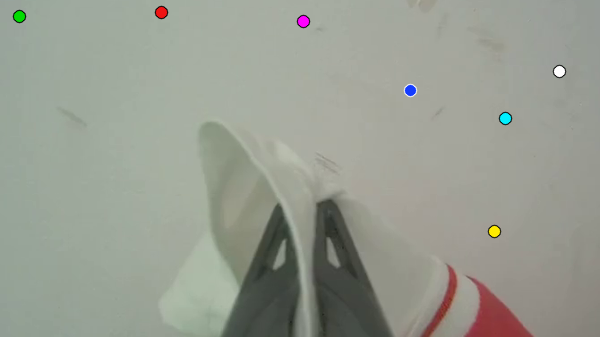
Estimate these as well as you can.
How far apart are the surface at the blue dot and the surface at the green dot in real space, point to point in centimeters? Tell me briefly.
Estimated: 18.9 centimetres.

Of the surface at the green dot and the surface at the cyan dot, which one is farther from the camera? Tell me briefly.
The surface at the cyan dot is further.

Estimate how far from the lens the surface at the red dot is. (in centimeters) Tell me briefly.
Depth: 20.9 centimetres.

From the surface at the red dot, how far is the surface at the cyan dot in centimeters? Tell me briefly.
I get 18.6 centimetres.

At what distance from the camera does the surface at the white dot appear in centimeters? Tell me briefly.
The depth is 23.5 centimetres.

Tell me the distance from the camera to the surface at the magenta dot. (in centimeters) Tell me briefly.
Its depth is about 21.7 centimetres.

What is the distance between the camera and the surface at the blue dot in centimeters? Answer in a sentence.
The camera is 22.7 centimetres from the surface at the blue dot.

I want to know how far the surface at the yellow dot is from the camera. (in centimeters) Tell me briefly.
Roughly 24.7 centimetres.

